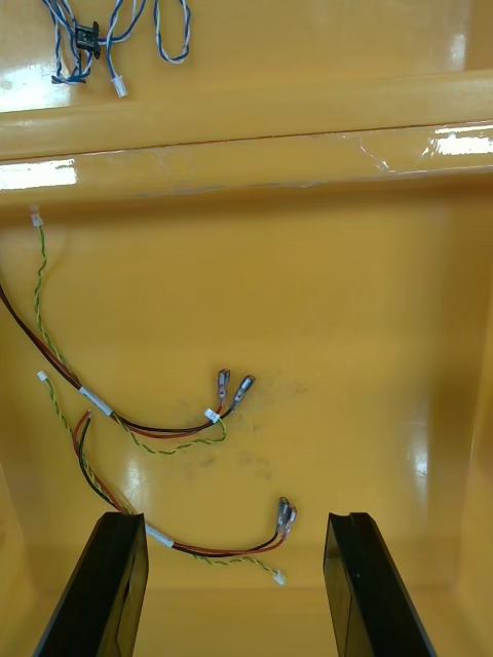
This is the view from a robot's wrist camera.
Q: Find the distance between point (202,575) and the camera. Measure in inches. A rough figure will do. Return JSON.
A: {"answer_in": 11}
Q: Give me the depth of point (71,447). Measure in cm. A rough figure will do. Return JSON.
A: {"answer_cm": 26}
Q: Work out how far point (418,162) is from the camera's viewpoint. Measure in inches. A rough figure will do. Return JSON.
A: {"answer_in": 5}
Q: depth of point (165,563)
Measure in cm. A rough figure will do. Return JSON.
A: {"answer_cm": 28}
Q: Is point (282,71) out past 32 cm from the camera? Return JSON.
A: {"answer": false}
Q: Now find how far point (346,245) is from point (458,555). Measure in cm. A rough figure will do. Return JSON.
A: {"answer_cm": 22}
